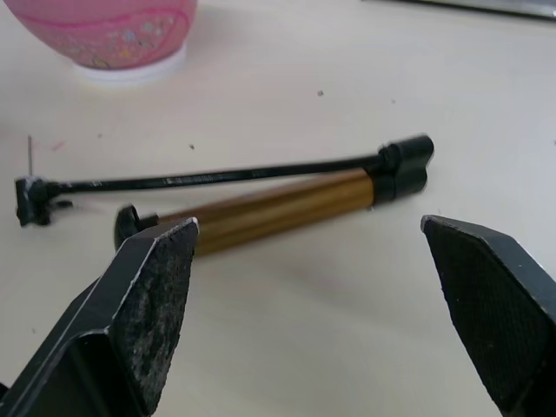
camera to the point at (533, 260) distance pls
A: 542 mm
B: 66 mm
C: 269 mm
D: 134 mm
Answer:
B: 66 mm
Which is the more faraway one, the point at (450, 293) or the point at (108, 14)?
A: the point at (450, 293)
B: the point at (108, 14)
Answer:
B: the point at (108, 14)
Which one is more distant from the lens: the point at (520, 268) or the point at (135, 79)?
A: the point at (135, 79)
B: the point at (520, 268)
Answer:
A: the point at (135, 79)
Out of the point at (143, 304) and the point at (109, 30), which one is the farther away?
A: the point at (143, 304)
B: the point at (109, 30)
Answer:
B: the point at (109, 30)
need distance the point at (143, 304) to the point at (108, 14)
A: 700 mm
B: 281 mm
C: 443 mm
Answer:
B: 281 mm
